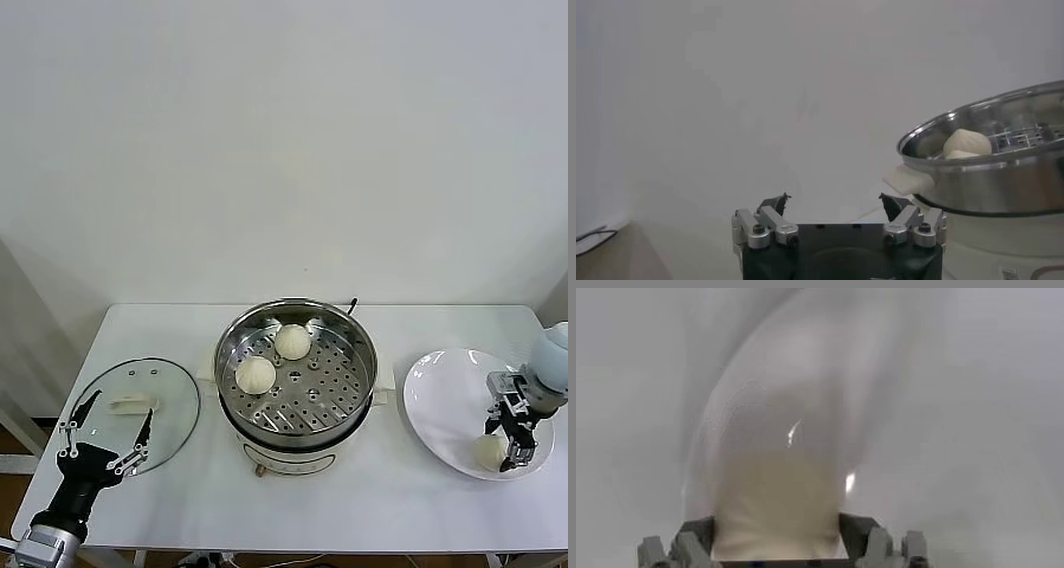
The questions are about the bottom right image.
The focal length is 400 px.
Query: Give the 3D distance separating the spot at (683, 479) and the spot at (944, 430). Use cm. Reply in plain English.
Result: From the spot at (683, 479) to the spot at (944, 430) it is 17.0 cm.
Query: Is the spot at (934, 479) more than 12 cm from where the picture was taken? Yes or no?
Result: Yes
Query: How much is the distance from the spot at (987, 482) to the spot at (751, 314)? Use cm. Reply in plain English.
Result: Straight-line distance, the spot at (987, 482) to the spot at (751, 314): 18.4 cm.
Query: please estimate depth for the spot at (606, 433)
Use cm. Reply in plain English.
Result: Relative to the camera, the spot at (606, 433) sits at a depth of 24.6 cm.
